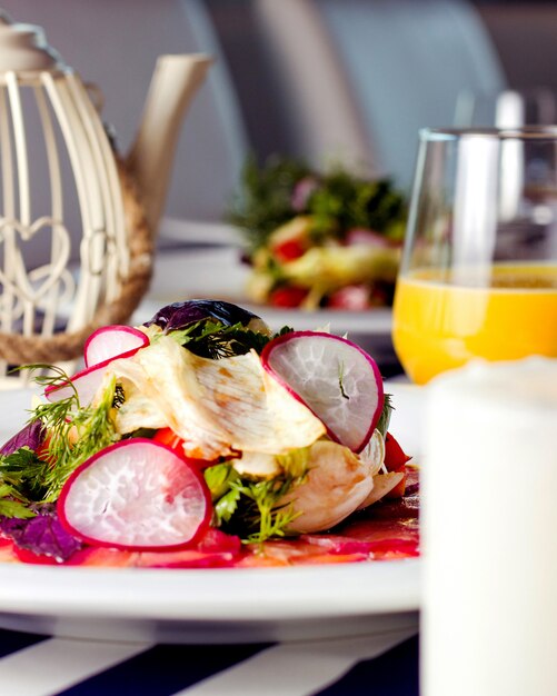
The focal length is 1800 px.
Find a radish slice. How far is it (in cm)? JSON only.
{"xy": [136, 498], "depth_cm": 46.6}
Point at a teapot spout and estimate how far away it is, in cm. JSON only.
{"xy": [163, 127], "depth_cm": 76.7}
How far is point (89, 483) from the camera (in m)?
0.468
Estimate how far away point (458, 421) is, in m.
0.359
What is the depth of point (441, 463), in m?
0.362
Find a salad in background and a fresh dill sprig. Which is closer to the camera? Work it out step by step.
Salad in background: pixel (319, 236), depth ~ 93.9 cm
Fresh dill sprig: pixel (75, 434), depth ~ 50.2 cm
Compare the depths: 50.2 < 93.9
Closer: fresh dill sprig
